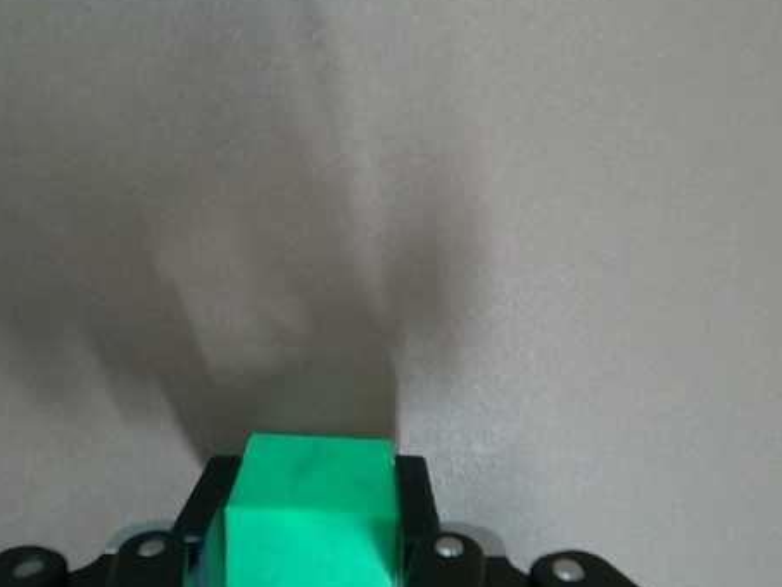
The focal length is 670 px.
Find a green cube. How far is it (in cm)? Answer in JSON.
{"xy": [313, 563], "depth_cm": 12.7}
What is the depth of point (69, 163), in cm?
15.0
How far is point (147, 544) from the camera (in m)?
0.117
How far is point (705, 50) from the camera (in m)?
0.149
